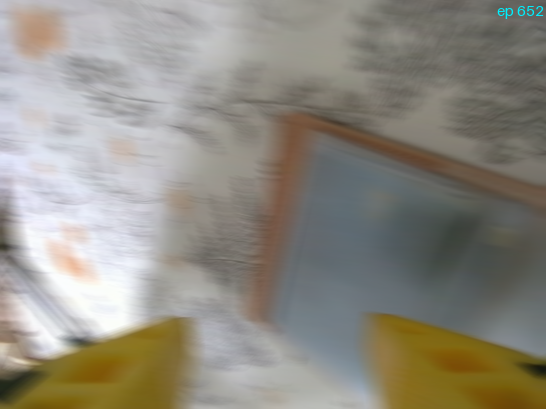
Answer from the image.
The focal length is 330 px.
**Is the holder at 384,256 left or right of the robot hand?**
From what I can see, right.

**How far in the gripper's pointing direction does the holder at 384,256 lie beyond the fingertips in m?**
Something like 0.031 m.

